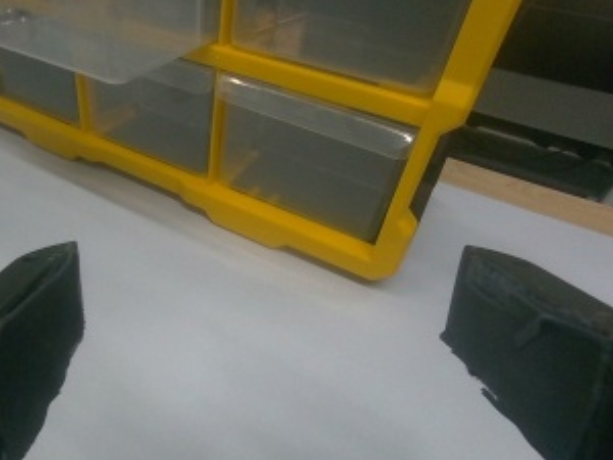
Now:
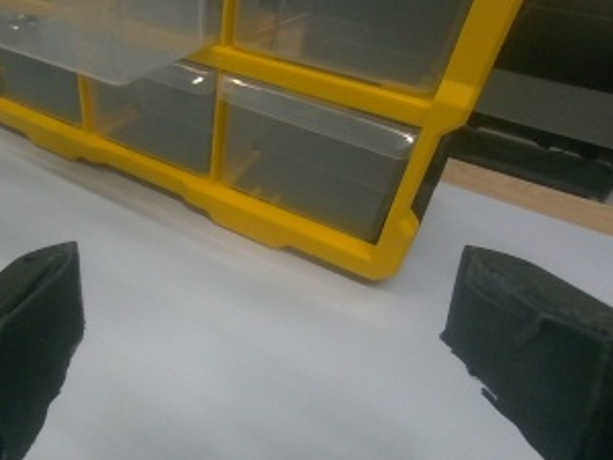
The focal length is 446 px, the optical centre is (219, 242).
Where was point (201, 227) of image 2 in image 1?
[199, 227]
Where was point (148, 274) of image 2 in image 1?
[145, 274]
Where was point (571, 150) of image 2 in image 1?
[569, 149]
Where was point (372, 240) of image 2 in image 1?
[371, 240]
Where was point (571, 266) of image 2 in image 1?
[569, 266]
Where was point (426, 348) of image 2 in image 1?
[425, 349]
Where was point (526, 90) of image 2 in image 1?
[524, 90]
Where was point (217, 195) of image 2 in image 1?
[215, 194]
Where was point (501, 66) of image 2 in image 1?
[500, 66]
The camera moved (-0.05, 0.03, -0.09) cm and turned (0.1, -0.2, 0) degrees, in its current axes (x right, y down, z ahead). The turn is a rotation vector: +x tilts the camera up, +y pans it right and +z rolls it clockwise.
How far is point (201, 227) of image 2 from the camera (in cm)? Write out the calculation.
Match in image 1: (199, 227)
Lens distortion: small
Corrected for the turn = (199, 227) rotated by (-0.1, 0.2, 0) degrees = (201, 228)
Shift in y = 228 - 227 = 1 px, too small to triangulate
Depth by eye ≈ 31.9 cm
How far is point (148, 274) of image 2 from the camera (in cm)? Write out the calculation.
Match in image 1: (145, 274)
Lens distortion: small
Corrected for the turn = (145, 274) rotated by (-0.1, 0.2, 0) degrees = (147, 275)
Shift in x = 147 - 148 = -1 px, too small to triangulate
Depth by eye ≈ 28.1 cm
